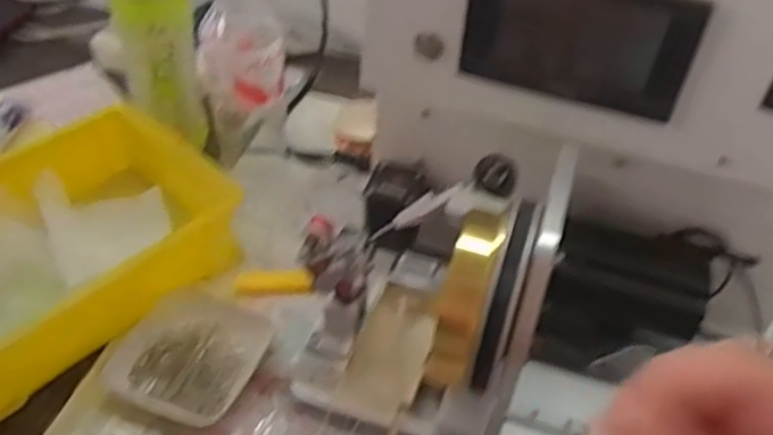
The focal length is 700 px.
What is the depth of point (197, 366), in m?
0.512
